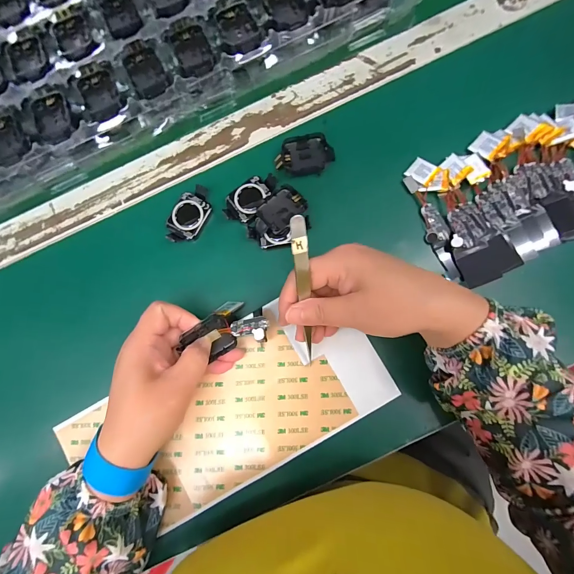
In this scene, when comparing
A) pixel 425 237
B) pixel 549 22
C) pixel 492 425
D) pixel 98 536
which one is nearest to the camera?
pixel 98 536

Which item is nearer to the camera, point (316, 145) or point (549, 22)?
point (316, 145)

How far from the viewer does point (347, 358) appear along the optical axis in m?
0.270

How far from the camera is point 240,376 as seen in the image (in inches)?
10.56

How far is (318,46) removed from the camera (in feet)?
0.988

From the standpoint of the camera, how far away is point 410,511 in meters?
0.186

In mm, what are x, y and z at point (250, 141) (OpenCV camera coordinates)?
(-36, -140, 302)

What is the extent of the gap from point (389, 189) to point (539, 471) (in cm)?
24.2

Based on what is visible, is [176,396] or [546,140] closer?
[176,396]

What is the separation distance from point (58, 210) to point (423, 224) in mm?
345

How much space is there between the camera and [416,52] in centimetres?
31.3

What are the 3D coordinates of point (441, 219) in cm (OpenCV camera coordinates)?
(13.7, -5.9, 28.3)

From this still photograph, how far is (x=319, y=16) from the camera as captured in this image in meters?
0.291

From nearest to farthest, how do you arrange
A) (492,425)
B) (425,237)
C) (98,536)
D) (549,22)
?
(98,536) → (492,425) → (425,237) → (549,22)

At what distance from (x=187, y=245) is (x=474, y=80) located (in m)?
0.318

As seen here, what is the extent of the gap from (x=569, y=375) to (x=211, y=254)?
0.932 feet

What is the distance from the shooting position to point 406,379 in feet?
0.863

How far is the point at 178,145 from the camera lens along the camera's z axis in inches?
11.90

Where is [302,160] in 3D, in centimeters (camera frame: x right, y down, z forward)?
(1.3, -11.6, 29.0)

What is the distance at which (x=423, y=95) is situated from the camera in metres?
0.309

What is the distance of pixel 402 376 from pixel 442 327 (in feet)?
0.271

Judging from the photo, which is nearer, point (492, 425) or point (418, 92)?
point (492, 425)

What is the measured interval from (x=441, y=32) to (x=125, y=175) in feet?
1.104
